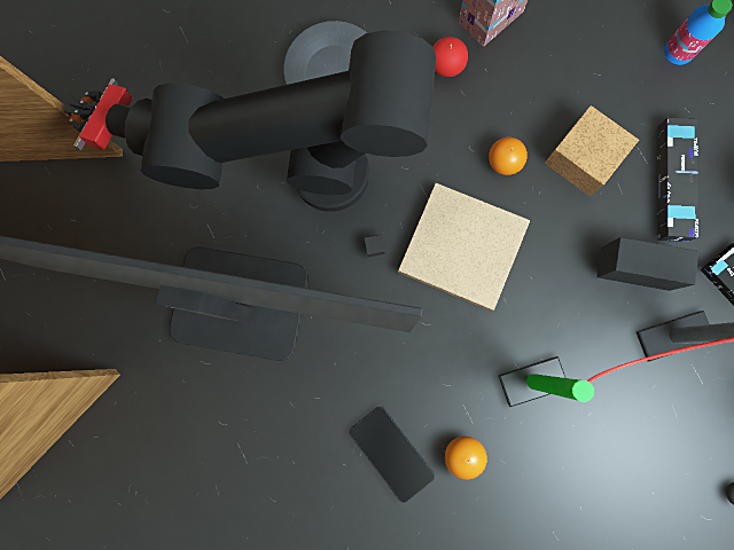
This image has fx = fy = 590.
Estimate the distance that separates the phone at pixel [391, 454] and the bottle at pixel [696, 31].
0.847 metres.

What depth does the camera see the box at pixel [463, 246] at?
0.987 metres.

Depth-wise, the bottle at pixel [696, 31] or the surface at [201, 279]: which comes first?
The surface at [201, 279].

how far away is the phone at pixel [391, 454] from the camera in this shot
0.965 metres.

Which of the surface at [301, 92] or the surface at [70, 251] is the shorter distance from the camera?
The surface at [70, 251].

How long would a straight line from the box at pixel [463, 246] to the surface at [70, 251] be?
0.623 metres.

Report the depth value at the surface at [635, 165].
1.021 metres.

